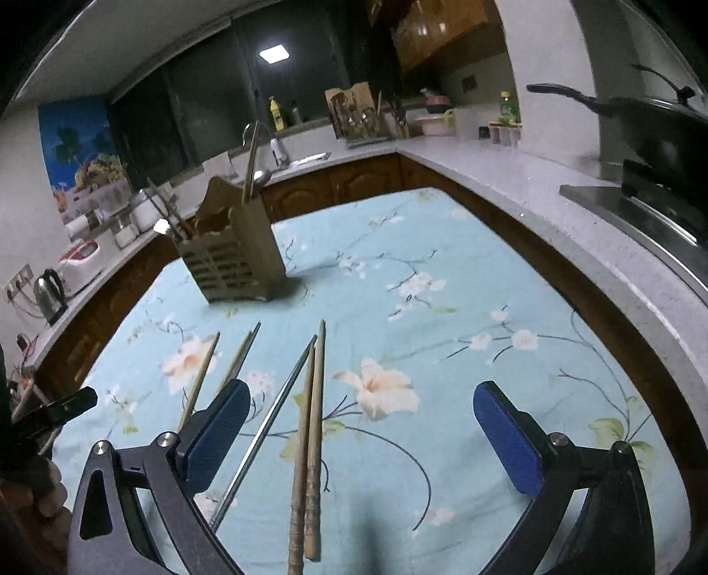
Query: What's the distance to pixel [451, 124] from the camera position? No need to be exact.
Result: 39 inches
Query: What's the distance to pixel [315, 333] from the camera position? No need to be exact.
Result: 11 inches
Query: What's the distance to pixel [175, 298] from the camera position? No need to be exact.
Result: 18 inches
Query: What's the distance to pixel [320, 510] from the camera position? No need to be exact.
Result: 6 inches
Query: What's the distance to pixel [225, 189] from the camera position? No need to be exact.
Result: 13 inches
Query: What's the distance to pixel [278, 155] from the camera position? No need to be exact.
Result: 59 inches
